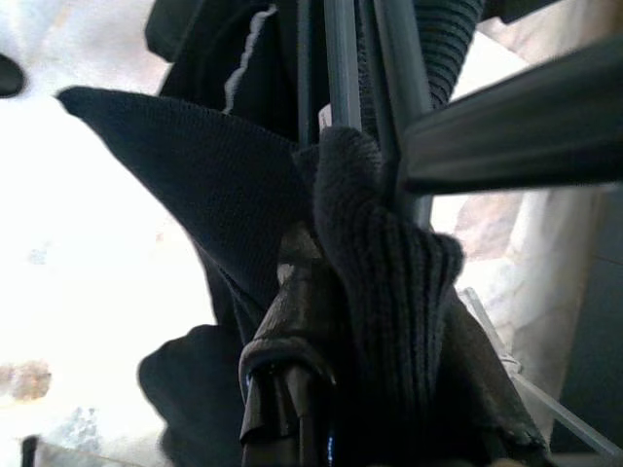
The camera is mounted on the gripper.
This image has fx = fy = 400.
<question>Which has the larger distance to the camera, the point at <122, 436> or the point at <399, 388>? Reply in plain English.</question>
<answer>That's the point at <122, 436>.</answer>
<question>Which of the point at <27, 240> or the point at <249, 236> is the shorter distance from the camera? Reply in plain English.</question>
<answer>The point at <249, 236> is the nearer one.</answer>
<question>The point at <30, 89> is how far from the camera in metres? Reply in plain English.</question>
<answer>It's roughly 0.632 m from the lens.</answer>
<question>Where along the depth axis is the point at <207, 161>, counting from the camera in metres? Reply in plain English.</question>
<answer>It's about 0.108 m away.</answer>
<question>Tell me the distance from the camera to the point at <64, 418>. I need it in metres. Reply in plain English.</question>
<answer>Somewhere near 0.786 m.</answer>
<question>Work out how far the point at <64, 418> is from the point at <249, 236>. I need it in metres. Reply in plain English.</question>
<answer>About 0.916 m.</answer>
